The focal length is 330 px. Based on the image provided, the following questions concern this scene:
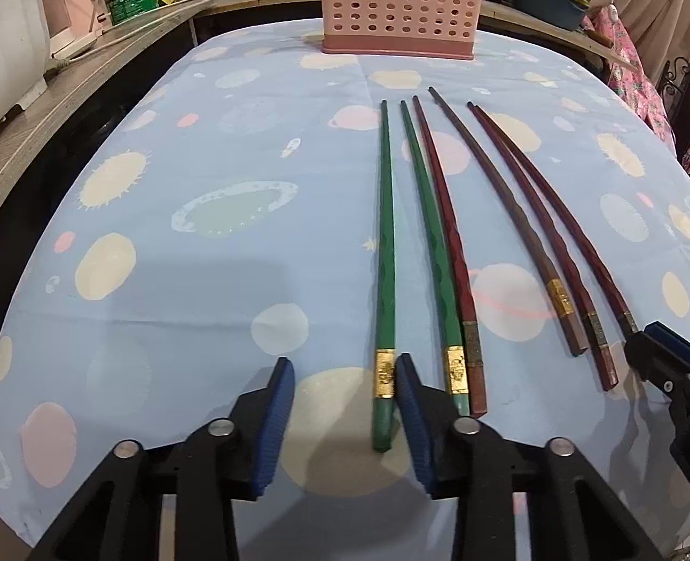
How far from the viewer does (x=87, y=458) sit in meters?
0.10

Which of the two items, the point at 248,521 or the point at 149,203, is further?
the point at 149,203

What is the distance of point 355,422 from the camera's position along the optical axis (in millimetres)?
116

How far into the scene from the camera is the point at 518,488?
0.06 m

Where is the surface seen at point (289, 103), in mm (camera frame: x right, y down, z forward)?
(-45, -143, 237)

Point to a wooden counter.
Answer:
(21,146)

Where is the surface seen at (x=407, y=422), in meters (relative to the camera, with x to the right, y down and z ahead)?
(0.020, 0.045, 0.097)

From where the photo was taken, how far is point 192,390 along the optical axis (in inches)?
4.79

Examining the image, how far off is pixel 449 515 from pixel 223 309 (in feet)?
0.42

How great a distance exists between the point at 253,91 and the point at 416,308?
0.800 feet

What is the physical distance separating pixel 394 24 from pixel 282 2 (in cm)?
35.1

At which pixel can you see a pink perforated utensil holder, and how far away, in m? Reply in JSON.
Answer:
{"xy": [394, 2], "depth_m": 0.255}

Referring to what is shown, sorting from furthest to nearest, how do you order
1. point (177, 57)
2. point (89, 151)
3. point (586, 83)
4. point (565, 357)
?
point (177, 57) → point (89, 151) → point (586, 83) → point (565, 357)

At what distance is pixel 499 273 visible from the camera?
0.15 m

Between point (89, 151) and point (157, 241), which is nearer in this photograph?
point (157, 241)

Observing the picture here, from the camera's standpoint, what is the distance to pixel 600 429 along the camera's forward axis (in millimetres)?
105

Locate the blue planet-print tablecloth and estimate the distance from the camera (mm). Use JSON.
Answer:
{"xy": [180, 264], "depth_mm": 155}

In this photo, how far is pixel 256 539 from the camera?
90 millimetres

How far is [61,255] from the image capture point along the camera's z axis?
161 mm

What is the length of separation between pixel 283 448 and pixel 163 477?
0.06 metres
